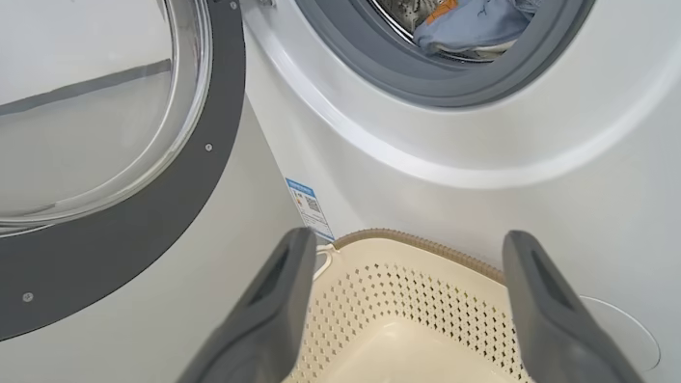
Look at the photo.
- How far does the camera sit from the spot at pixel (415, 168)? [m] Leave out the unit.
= 0.482
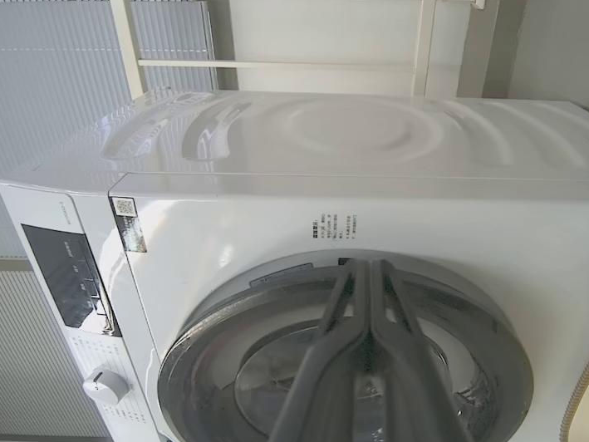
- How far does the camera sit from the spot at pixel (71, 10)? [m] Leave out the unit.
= 1.141
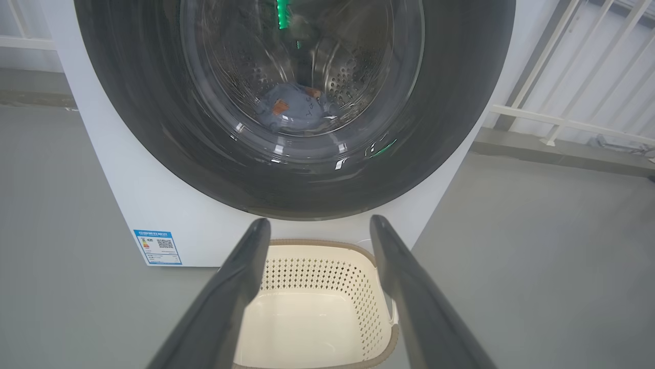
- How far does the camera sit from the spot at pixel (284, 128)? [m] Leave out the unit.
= 0.433
